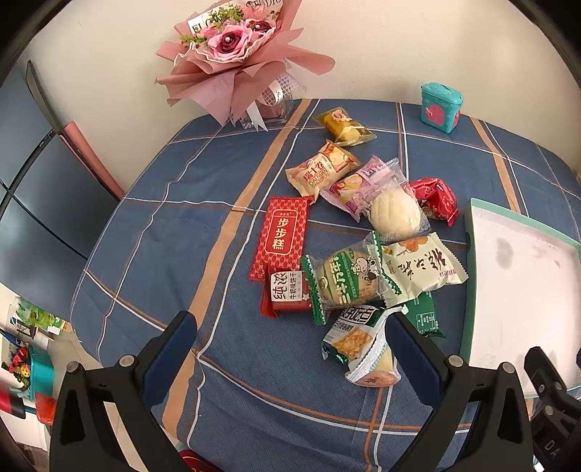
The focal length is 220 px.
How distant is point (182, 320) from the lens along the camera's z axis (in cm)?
9.0

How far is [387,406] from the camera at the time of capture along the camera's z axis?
154 mm

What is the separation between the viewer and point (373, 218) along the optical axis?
0.742 feet

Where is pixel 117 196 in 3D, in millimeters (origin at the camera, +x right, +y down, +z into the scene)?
(-1165, -356, 1155)

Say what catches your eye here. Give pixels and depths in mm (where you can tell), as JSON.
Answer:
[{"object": "round green-edged biscuit pack", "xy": [344, 280], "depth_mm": 183}, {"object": "teal box", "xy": [441, 107], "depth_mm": 284}, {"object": "pale bun", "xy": [395, 212], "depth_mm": 210}, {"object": "pink bouquet", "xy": [232, 47]}, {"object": "red pouch", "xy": [435, 198], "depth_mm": 214}, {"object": "blue plaid tablecloth", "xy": [174, 218], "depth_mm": 353}]

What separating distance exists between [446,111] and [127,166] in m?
1.381

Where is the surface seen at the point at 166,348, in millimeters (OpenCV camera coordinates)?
(-48, 39, 72)

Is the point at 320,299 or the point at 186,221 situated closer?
the point at 320,299

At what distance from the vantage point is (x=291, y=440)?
155 millimetres

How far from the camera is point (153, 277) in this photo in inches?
11.69

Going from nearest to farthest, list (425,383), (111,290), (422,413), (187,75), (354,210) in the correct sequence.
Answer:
(425,383), (422,413), (354,210), (187,75), (111,290)

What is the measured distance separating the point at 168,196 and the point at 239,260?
24.8 centimetres

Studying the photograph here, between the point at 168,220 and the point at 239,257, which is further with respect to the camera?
the point at 168,220

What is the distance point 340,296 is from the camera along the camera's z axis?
7.03 inches

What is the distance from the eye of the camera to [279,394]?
18.5cm

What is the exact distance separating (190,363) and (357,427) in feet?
0.634

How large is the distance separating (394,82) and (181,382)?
67.9cm

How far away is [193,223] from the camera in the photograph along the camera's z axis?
0.330 meters
